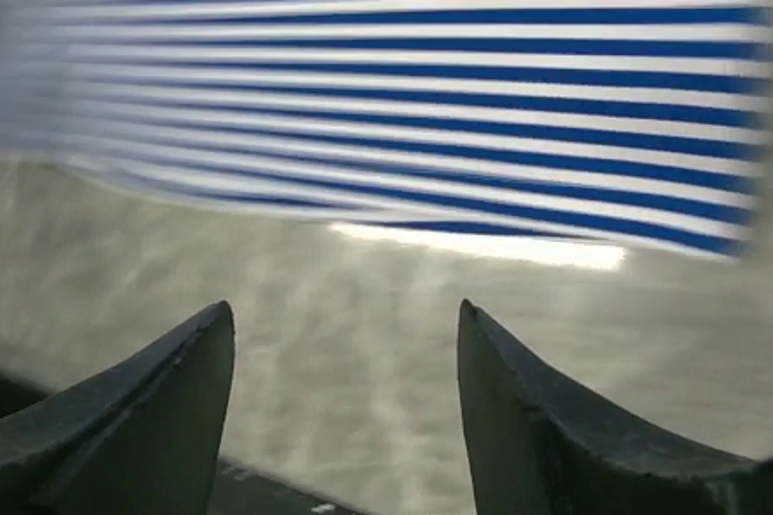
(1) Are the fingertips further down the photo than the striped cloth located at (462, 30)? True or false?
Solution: True.
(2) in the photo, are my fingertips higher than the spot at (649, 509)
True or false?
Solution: True.
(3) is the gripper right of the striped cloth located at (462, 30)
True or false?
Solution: False
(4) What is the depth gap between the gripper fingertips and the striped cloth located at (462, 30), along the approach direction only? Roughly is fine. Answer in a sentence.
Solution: The approach depth from the fingertips to the striped cloth located at (462, 30) is about 13 centimeters.
